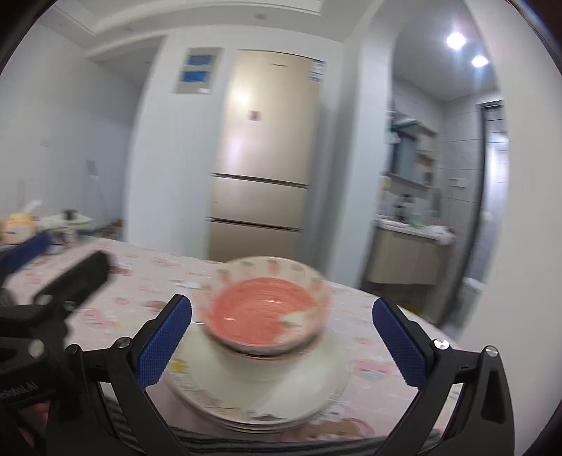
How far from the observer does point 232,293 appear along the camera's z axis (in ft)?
0.751

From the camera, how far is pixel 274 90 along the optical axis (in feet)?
3.325

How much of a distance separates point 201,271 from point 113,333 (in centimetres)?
27.8

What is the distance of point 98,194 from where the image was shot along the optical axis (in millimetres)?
2277

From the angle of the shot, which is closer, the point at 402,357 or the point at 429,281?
the point at 402,357

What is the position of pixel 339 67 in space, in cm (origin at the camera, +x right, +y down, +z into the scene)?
(52.9, -148.4, 143.4)

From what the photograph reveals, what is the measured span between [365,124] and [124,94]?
343.0cm

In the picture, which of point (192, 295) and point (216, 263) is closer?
point (192, 295)

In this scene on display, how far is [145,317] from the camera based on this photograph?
0.269 metres

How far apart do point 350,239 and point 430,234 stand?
71.2 centimetres

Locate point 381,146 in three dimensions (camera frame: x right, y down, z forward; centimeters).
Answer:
(65.0, -56.9, 119.7)

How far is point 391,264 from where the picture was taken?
1.391 metres

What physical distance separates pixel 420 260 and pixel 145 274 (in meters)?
1.717

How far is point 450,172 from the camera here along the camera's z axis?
155.7cm

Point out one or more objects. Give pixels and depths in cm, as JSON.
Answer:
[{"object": "bowls", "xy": [263, 312], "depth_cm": 23.0}]

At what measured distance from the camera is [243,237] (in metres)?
1.188

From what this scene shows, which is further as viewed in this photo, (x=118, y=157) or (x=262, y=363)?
(x=118, y=157)

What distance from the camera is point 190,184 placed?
1589mm
